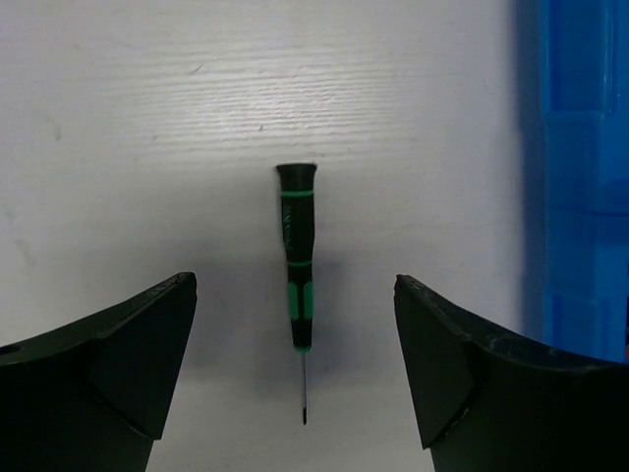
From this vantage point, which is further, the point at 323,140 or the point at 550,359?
the point at 323,140

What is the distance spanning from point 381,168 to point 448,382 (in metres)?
0.126

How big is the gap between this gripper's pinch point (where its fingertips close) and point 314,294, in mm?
58

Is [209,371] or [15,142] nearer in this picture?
[15,142]

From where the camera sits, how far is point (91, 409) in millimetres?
80

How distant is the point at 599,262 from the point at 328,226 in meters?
0.121

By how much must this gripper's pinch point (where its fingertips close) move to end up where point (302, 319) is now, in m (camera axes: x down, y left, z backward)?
(0.024, -0.003, -0.049)

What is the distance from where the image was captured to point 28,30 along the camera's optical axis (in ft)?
0.541

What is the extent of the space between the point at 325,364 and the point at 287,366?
0.021 meters

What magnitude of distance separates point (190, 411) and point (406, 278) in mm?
149

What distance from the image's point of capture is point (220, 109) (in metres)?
0.181

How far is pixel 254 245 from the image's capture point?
196 mm

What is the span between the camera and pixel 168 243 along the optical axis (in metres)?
0.191

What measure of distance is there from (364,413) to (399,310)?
0.372 feet

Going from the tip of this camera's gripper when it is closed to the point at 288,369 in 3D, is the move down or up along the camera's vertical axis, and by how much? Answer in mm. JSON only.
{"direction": "down", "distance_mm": 55}

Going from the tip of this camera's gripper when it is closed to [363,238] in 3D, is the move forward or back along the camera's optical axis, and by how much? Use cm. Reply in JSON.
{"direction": "forward", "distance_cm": 5.3}

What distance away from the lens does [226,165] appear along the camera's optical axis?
0.187 m

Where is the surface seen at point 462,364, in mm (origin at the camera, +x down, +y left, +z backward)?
(27, -33, -83)

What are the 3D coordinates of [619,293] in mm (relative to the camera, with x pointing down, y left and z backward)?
(23, -136, -166)

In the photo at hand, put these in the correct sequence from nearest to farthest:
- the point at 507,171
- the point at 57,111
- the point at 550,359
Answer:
the point at 550,359
the point at 57,111
the point at 507,171

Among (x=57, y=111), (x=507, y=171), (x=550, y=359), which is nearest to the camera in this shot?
(x=550, y=359)

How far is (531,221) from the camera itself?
211 millimetres

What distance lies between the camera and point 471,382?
7.8 centimetres

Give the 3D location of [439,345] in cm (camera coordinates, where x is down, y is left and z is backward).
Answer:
(2.7, -3.4, -9.7)

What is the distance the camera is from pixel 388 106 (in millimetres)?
190

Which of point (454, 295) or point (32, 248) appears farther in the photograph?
point (454, 295)

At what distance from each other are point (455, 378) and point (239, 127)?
145mm
